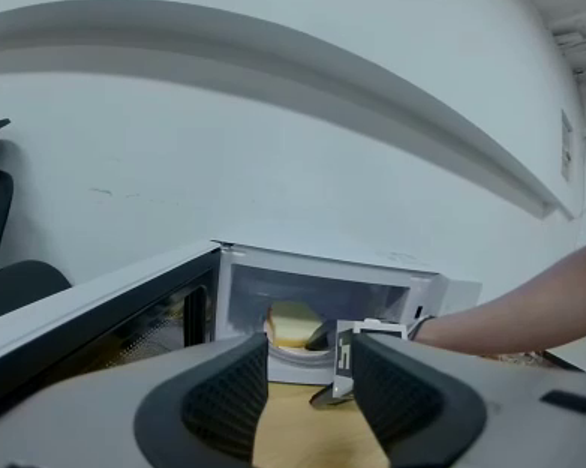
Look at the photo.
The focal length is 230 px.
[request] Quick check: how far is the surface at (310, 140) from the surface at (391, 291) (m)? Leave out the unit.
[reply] 0.536
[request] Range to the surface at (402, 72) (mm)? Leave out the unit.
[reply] 562
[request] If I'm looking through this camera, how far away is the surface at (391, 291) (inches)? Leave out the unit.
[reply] 15.3
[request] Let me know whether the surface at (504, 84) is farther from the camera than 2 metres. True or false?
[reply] false
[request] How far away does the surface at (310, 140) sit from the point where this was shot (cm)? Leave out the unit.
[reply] 70.2
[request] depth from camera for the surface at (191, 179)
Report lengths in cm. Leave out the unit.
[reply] 63.4
